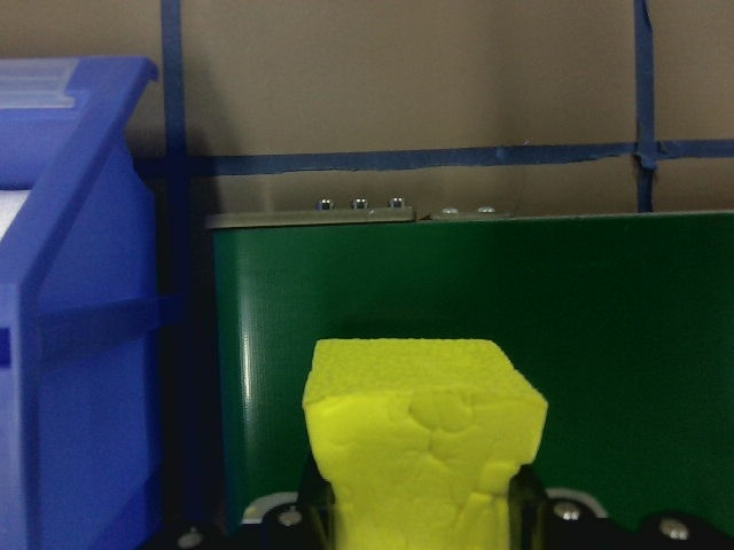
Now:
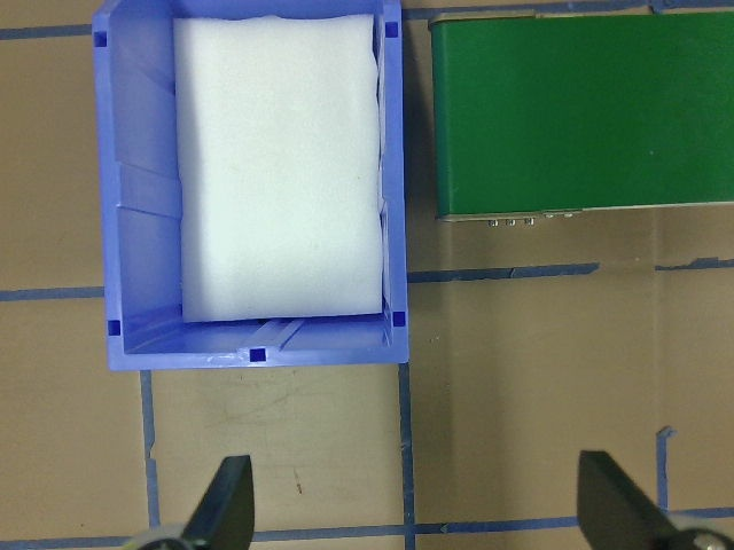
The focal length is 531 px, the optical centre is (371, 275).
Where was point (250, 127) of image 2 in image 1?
out of view
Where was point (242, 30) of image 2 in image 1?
out of view
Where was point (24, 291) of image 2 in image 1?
out of view
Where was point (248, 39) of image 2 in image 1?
out of view
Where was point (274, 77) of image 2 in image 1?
out of view
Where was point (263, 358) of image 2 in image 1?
out of view
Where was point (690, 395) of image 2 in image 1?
out of view
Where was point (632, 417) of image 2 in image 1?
out of view
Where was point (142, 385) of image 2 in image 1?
out of view
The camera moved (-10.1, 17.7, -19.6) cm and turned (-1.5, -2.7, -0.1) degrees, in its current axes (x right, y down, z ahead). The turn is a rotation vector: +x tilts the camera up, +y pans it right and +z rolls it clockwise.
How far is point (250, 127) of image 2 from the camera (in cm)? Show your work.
Match in image 1: out of view, so can't triangulate
Depth by eye ≈ 47.2 cm
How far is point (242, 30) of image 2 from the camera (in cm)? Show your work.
Match in image 1: out of view, so can't triangulate
Depth by eye ≈ 46.6 cm
